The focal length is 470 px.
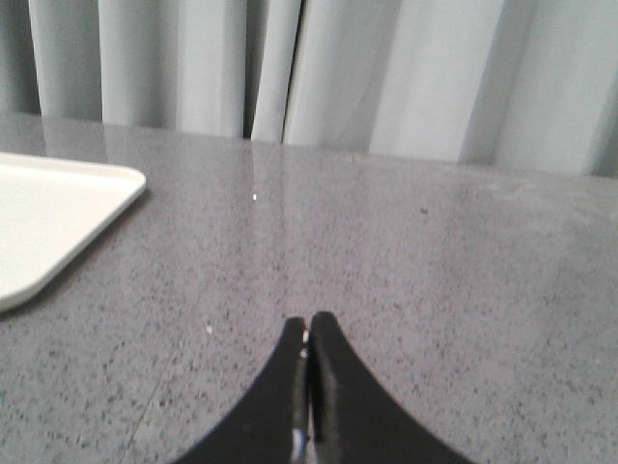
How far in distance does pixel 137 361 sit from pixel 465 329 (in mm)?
186

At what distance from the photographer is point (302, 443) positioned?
66 millimetres

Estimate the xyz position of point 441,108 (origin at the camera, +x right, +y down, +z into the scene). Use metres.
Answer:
(0.175, -0.145, 0.617)

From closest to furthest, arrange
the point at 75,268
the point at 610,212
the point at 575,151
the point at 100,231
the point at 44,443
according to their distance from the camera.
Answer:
the point at 44,443 < the point at 75,268 < the point at 100,231 < the point at 610,212 < the point at 575,151

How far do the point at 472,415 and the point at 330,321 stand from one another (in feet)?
0.502

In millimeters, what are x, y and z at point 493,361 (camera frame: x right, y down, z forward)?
(103, 77, 263)

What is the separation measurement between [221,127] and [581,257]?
43.7cm

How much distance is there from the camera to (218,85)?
0.603m

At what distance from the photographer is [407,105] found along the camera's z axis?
2.081 feet

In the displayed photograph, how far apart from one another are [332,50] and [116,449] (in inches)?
19.96

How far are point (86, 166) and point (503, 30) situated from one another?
48.7 cm

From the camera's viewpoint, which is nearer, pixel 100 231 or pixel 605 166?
pixel 100 231

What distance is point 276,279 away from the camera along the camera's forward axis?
1.039ft

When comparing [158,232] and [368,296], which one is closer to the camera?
[368,296]

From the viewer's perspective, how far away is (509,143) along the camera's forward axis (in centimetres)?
65.5

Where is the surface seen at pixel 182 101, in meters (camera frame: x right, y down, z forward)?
(-0.163, -0.158, 0.634)

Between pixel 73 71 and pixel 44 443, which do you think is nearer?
pixel 44 443

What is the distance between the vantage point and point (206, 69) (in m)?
0.601

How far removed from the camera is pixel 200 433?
20.1cm

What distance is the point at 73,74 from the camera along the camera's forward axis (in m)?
0.642

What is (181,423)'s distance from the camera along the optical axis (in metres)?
0.204

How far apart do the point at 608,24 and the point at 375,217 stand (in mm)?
395

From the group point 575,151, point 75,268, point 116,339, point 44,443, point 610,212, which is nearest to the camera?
point 44,443
